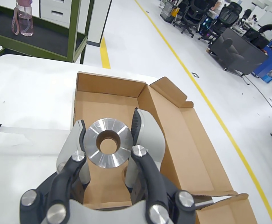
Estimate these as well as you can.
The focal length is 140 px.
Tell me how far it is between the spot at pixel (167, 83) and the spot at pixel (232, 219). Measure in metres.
0.425
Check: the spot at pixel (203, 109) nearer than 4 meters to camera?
Yes.
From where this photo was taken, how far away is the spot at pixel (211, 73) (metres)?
2.894
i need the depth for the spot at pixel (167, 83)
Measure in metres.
0.472
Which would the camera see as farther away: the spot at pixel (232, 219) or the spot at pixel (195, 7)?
spot at pixel (195, 7)
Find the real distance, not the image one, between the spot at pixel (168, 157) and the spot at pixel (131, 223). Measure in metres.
0.281
